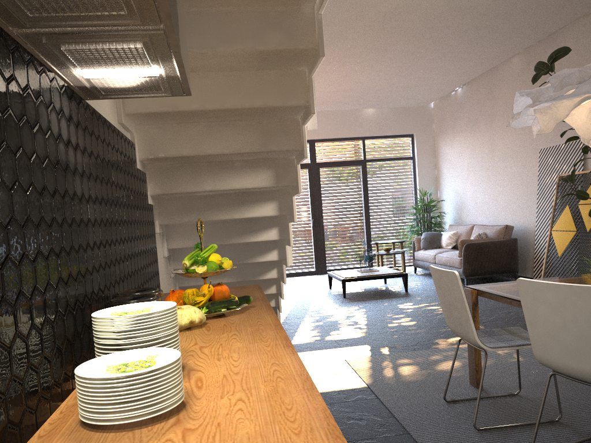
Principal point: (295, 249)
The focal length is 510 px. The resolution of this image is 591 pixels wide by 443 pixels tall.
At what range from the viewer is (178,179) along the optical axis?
294cm

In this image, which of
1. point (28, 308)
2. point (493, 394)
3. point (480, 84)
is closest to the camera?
point (28, 308)

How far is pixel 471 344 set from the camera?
119 inches

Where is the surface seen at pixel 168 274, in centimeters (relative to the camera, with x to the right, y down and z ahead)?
(-92, 18, 368)

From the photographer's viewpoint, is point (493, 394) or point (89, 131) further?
point (493, 394)

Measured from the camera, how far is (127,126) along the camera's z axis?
2.38 meters

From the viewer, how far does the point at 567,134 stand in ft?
22.8

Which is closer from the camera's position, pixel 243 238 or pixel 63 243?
pixel 63 243

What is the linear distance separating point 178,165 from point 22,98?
6.01 feet

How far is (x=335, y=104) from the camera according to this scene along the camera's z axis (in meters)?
10.0

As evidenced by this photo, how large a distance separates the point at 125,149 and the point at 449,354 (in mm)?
3259

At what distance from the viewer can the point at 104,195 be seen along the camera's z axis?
71.4 inches

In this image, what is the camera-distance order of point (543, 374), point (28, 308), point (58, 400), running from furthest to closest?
point (543, 374)
point (58, 400)
point (28, 308)

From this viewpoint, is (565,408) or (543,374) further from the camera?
(543,374)

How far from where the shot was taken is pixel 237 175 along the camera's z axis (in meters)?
2.99

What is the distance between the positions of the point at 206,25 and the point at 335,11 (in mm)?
3780

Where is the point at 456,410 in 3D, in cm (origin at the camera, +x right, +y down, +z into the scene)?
(101, 101, 319)

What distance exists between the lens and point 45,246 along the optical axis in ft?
3.90

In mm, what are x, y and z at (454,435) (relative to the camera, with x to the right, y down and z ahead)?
(884, 1036, 2842)

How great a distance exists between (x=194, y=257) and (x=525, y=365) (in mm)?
2975

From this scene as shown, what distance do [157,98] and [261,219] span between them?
141cm

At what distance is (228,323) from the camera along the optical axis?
201cm

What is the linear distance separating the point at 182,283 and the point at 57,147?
2.87m
